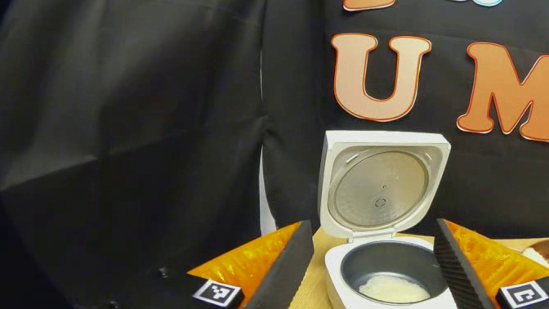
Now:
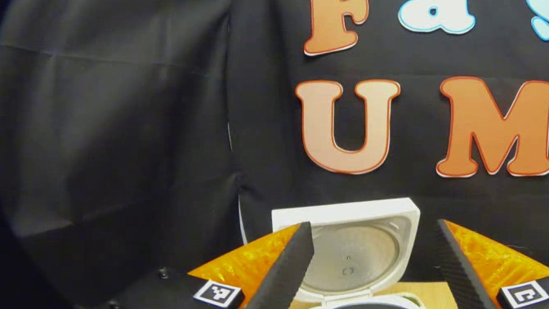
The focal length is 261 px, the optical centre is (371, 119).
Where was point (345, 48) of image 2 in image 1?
[383, 7]
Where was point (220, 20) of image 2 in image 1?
out of view
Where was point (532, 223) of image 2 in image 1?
[536, 186]
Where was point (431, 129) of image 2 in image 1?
[456, 85]
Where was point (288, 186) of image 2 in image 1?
[312, 134]
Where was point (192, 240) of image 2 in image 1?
[213, 182]
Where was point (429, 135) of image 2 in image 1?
[453, 90]
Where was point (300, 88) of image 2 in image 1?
[336, 39]
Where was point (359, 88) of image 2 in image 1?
[393, 42]
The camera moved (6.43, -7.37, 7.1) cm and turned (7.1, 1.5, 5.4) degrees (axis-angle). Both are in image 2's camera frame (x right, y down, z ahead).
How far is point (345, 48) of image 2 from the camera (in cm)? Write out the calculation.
Match in image 1: (383, 7)
Lens distortion: too large to triangulate
Depth ~ 80.0 cm
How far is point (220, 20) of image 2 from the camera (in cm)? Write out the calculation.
Match in image 1: out of view, so can't triangulate
Depth ~ 82.5 cm
